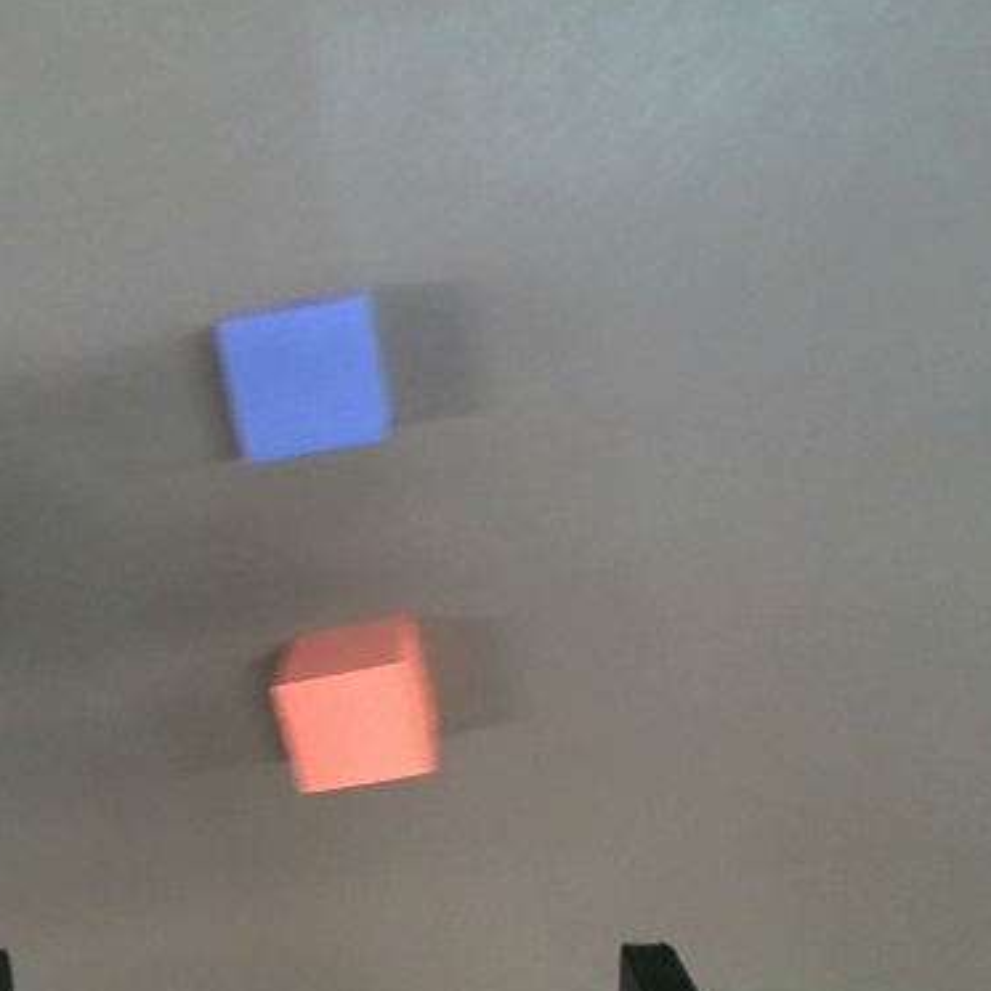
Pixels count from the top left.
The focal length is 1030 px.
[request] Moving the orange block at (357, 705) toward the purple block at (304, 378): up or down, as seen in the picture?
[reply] up
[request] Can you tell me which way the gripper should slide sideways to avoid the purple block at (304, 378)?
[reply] right
